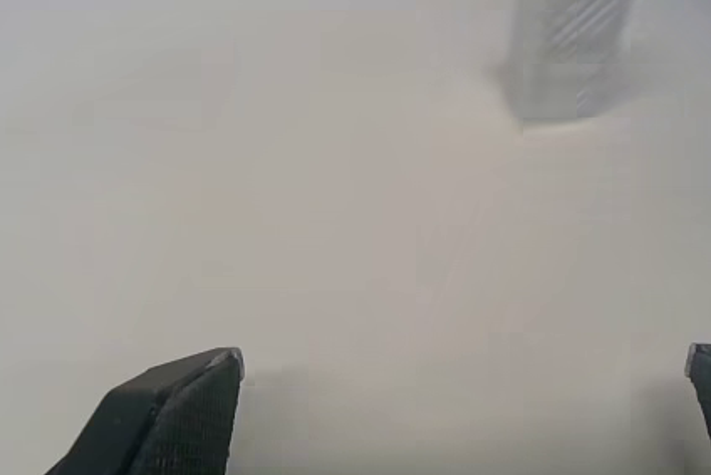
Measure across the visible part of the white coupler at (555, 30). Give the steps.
True size ≈ 2.4 cm
Opposite edges: (513, 23), (617, 41)
Apparent size = √((617 - 513)² + (41 - 23)²) = 106 px
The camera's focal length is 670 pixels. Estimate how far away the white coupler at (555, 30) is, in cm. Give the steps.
Distance = focal length × true size / apparent size = 670 × 2.4 / 106 = 15.2 cm
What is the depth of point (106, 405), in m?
0.073
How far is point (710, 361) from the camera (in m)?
0.094
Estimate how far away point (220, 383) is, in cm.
9.1
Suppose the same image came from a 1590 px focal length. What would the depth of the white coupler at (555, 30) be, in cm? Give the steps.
Distance = focal length × true size / apparent size = 1590 × 2.4 / 106 = 36.0 cm
